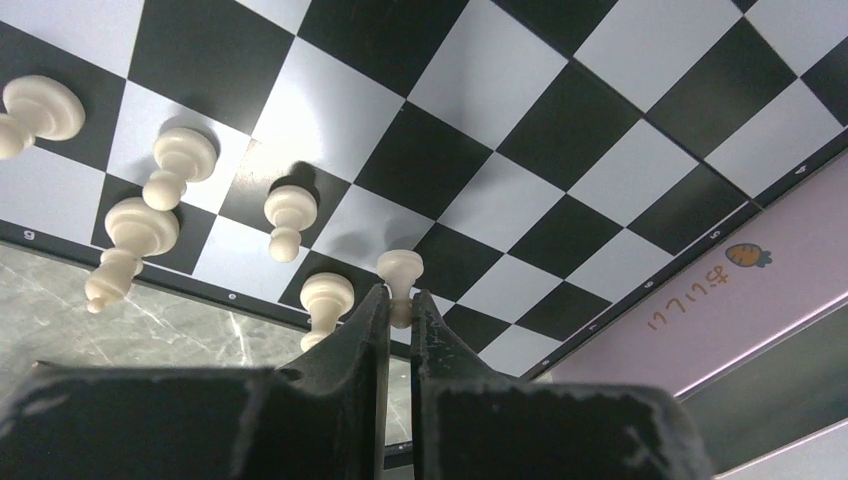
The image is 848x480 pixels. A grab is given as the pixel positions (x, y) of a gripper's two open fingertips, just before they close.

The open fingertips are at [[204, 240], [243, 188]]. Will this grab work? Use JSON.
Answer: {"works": false, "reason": "misses"}

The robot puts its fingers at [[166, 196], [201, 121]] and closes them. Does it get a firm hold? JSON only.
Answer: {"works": true}

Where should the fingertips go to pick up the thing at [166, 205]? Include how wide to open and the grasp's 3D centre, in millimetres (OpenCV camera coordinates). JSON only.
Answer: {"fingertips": [[127, 142], [232, 174]], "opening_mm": 26, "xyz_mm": [-65, -23, 116]}

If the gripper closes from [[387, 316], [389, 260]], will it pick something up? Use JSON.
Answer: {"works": false, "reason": "misses"}

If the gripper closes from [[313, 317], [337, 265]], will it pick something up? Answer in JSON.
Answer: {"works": true}

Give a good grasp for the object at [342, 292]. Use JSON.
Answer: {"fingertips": [[321, 239], [330, 331]]}

